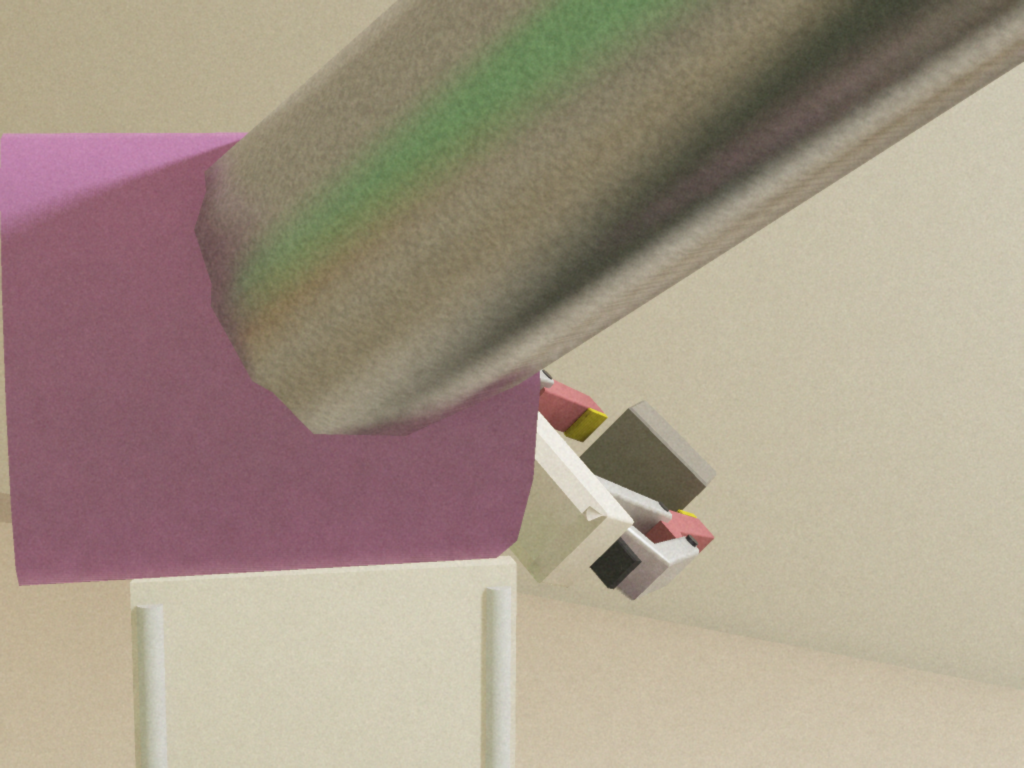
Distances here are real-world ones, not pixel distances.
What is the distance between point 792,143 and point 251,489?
0.144 metres

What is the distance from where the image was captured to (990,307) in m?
4.109

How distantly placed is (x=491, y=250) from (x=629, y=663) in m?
4.077

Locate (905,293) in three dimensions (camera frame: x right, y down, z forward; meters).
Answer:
(0.889, -0.204, 4.213)

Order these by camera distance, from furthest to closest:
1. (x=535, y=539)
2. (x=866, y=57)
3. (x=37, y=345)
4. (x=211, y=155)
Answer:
(x=535, y=539), (x=211, y=155), (x=37, y=345), (x=866, y=57)

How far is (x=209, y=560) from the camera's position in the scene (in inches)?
16.38

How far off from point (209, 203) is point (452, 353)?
0.065 meters

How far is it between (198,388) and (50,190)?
53 mm

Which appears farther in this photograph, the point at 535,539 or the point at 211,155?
the point at 535,539

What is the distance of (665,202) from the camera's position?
33.2 cm

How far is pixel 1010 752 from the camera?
12.526 ft

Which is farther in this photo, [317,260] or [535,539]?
[535,539]

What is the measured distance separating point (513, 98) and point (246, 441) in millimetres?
105

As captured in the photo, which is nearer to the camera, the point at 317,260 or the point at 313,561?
the point at 317,260

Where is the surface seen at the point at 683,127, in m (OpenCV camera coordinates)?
(0.029, -0.044, 0.319)

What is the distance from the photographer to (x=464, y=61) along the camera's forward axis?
0.336 meters

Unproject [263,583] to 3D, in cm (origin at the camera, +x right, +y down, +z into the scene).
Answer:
(-26.8, 21.5, 201.3)

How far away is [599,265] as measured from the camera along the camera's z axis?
1.143 ft

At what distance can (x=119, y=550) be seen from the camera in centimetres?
40.5

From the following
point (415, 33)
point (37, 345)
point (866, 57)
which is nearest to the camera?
point (866, 57)

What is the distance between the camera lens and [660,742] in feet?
12.664

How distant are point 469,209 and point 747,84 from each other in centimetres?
6.0

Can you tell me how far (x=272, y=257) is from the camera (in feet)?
1.226
